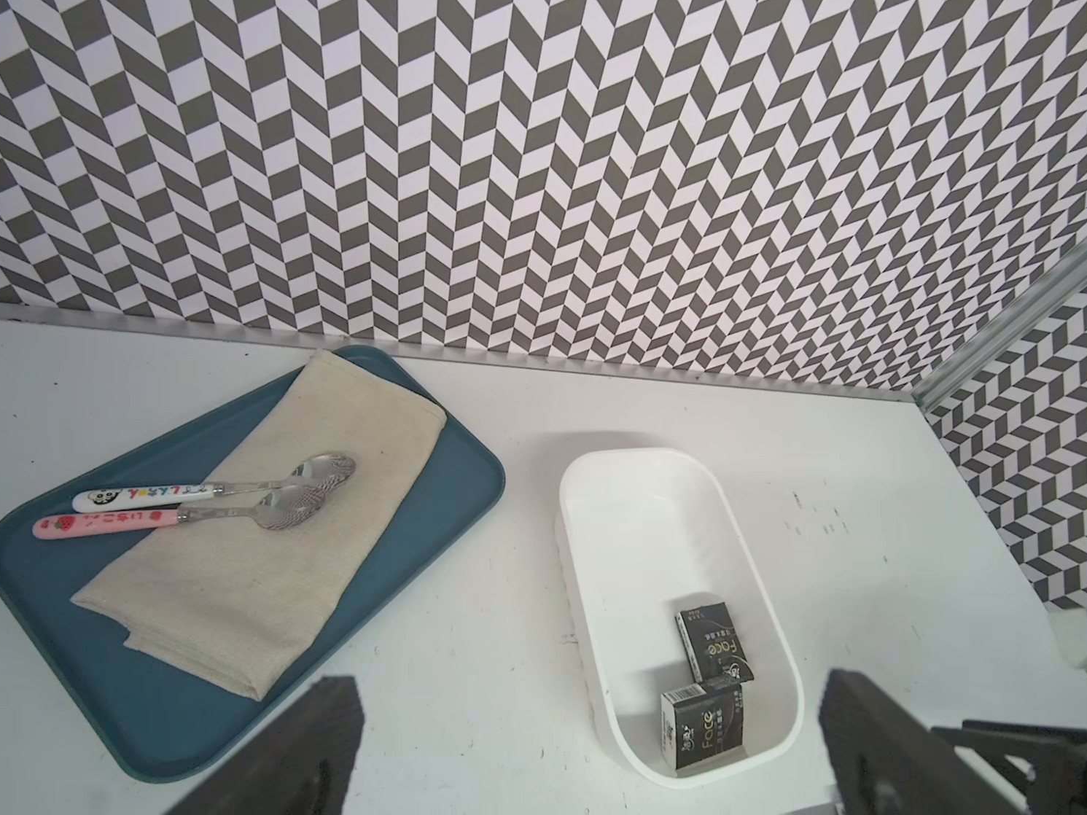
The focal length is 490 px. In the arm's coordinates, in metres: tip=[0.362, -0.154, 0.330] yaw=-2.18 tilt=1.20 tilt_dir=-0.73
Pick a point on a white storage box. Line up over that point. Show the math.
White storage box: at (654, 555)
Spot straight below the gripper: (411, 796)
Error right in the picture ≈ 0.204 m
Error up in the picture ≈ 0.180 m
Picture right, in the arm's axes = (cos(yaw), sin(yaw)) = (cos(-2.18), sin(-2.18)) = (-0.572, -0.820)
Picture up, in the arm's axes = (-sin(yaw), cos(yaw)) = (0.820, -0.572)
Move = error right × picture right + error up × picture up = 0.204 × (-0.572, -0.820) + 0.180 × (0.820, -0.572) = (0.031, -0.270) m
Target = tip + move = (0.362, -0.154) + (0.031, -0.270) = (0.393, -0.424) m
Length of the move = √(0.031² + (-0.270)²) = 0.272 m
Lined up before the move (within 0.02 m)? 0.272 ≥ 0.02, so no
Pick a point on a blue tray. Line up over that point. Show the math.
Blue tray: at (168, 722)
Spot straight below the gripper: (411, 796)
Error right in the picture ≈ -0.161 m
Error up in the picture ≈ 0.034 m
Picture right, in the arm's axes = (cos(yaw), sin(yaw)) = (cos(-2.18), sin(-2.18)) = (-0.572, -0.820)
Picture up, in the arm's axes = (-sin(yaw), cos(yaw)) = (0.820, -0.572)
Move = error right × picture right + error up × picture up = -0.161 × (-0.572, -0.820) + 0.034 × (0.820, -0.572) = (0.120, 0.113) m
Target = tip + move = (0.362, -0.154) + (0.120, 0.113) = (0.482, -0.041) m
Length of the move = √(0.120² + 0.113²) = 0.165 m
Lined up before the move (within 0.02 m)? 0.165 ≥ 0.02, so no
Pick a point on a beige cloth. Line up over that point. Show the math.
Beige cloth: at (221, 594)
Spot straight below the gripper: (411, 796)
Error right in the picture ≈ -0.155 m
Error up in the picture ≈ 0.107 m
Picture right, in the arm's axes = (cos(yaw), sin(yaw)) = (cos(-2.18), sin(-2.18)) = (-0.572, -0.820)
Picture up, in the arm's axes = (-sin(yaw), cos(yaw)) = (0.820, -0.572)
Move = error right × picture right + error up × picture up = -0.155 × (-0.572, -0.820) + 0.107 × (0.820, -0.572) = (0.176, 0.066) m
Target = tip + move = (0.362, -0.154) + (0.176, 0.066) = (0.538, -0.088) m
Length of the move = √(0.176² + 0.066²) = 0.188 m
Lined up before the move (within 0.02 m)? 0.188 ≥ 0.02, so no
